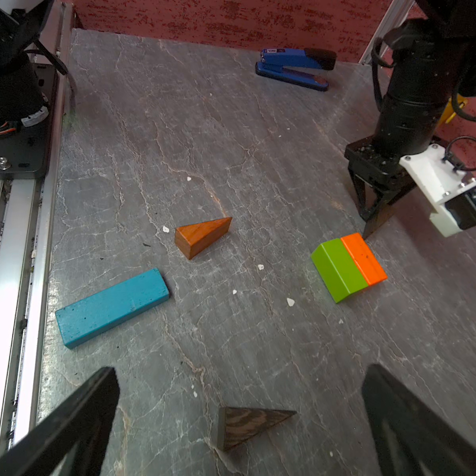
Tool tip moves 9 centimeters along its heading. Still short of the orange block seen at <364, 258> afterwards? yep
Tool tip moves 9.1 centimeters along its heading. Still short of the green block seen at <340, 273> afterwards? yep
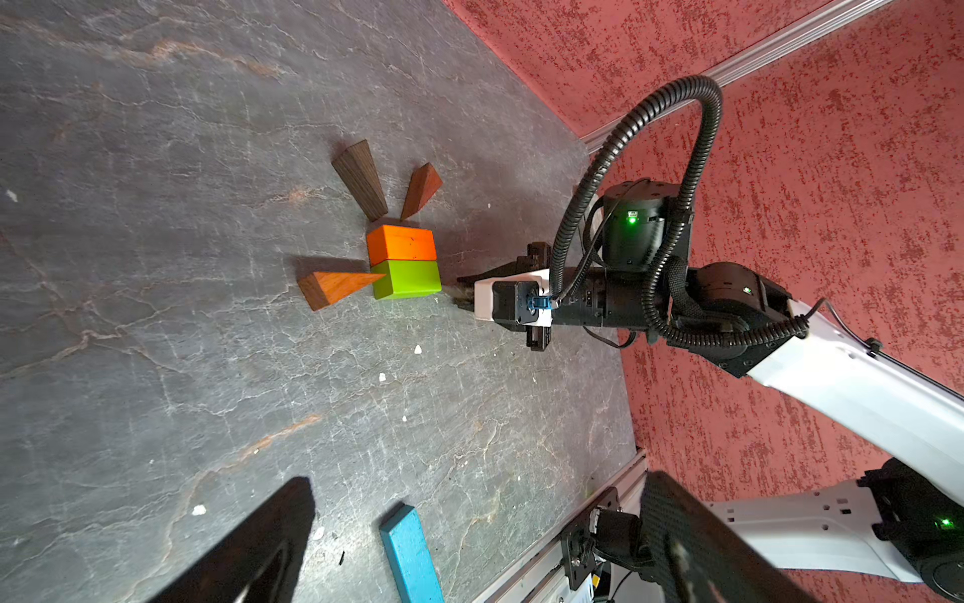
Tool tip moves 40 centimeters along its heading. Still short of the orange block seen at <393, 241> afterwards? nope
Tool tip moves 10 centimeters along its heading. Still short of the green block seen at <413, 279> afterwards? yep
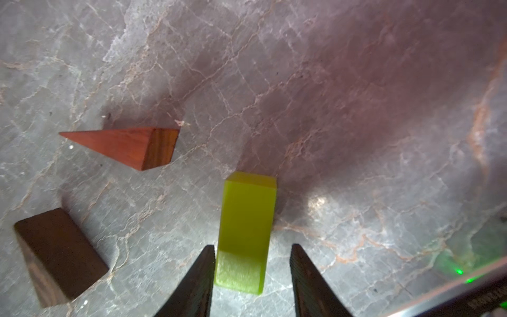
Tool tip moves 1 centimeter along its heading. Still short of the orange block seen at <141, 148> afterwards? yep
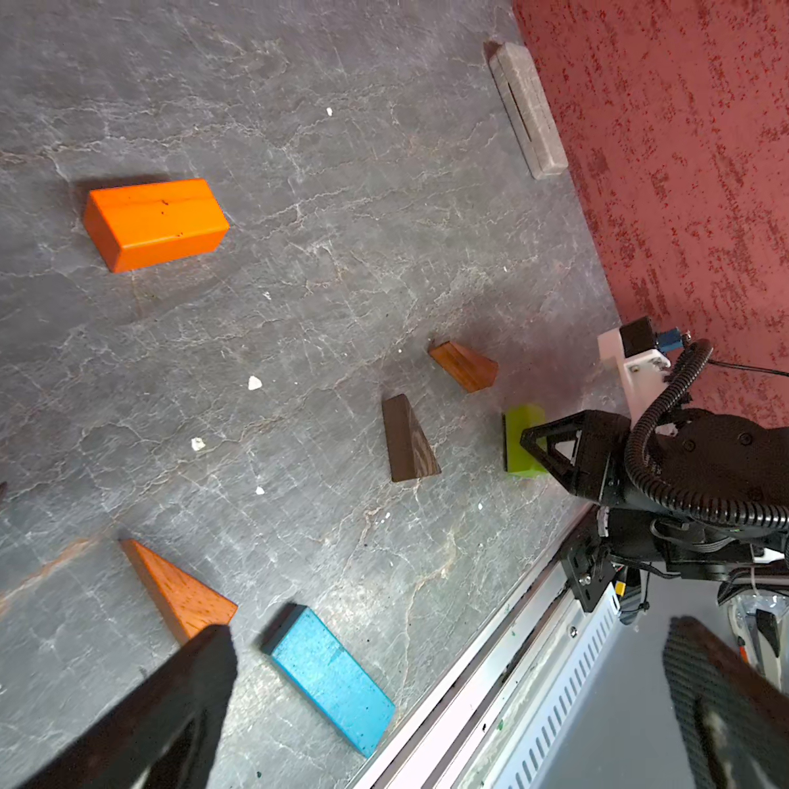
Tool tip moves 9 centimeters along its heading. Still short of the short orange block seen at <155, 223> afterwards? yep
